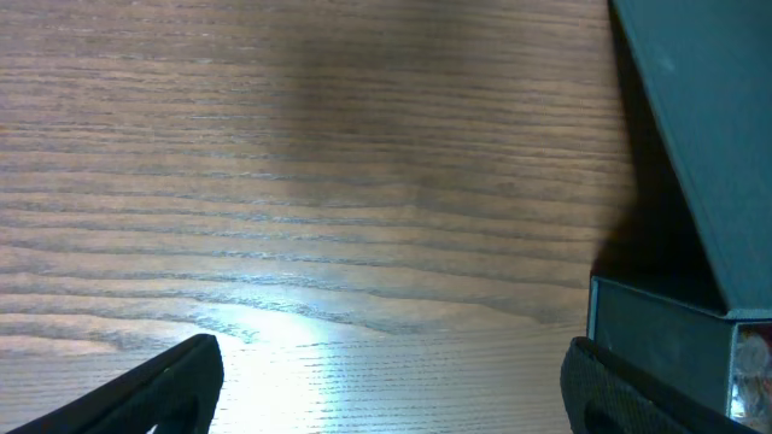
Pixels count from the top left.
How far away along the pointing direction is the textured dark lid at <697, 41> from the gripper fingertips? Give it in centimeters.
15.3

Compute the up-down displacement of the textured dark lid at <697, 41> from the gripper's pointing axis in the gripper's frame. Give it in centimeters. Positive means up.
+6.6

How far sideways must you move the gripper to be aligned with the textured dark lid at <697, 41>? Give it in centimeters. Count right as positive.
+16.2

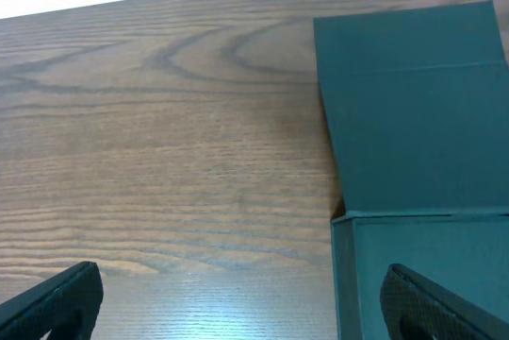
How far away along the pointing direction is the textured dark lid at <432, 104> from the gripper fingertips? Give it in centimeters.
24.2

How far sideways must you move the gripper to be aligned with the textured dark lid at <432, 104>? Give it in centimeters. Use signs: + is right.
+20.0

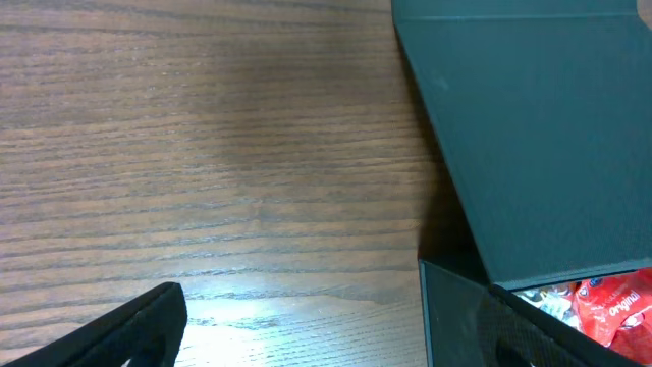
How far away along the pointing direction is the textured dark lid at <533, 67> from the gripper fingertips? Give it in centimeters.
16.2

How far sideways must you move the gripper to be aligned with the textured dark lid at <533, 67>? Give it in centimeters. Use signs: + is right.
+13.8

